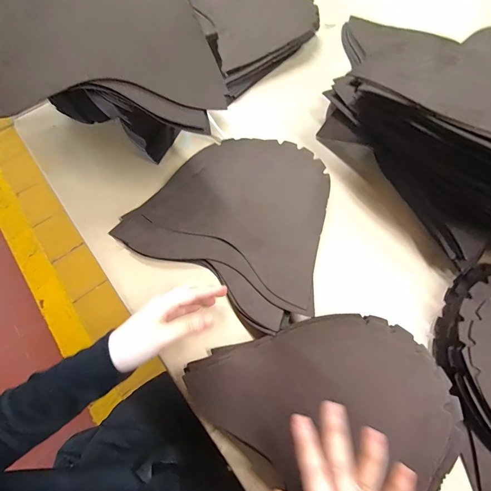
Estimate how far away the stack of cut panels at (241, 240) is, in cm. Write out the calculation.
Edge pixels: (145, 201), (313, 313)
Physical span ≈ 29.3 cm
Apparent span = √((313 - 145)² + (313 - 201)²) = 202 px
Focal length ≈ 320 px
Depth = focal length × physical span / apparent span = 320 × 29.3 / 202 = 46.4 cm
